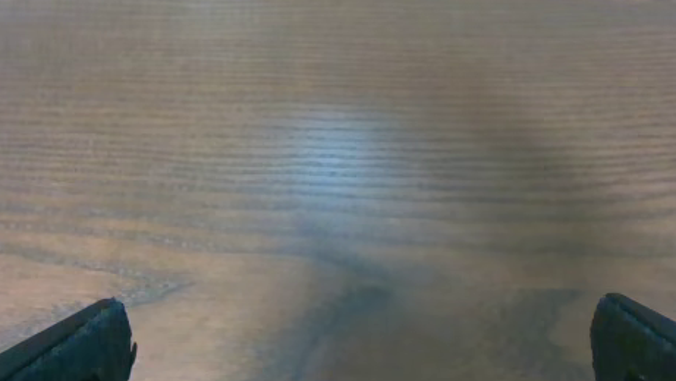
Distance from camera: which is greater, the point at (173,352) or the point at (487,63)?
The point at (487,63).
Distance from camera: which is greater, the point at (669,81) or the point at (324,353)?
The point at (669,81).
Distance from camera: which is greater, the point at (533,3) or the point at (585,355)?
The point at (533,3).
Tell me the distance from the camera to the point at (279,350).
18.1 cm.
In the actual world, the point at (173,352) is how far from the point at (533,3)?
26.1 cm.
How far is the point at (669,81) to the point at (487,63)?
9.8 cm.
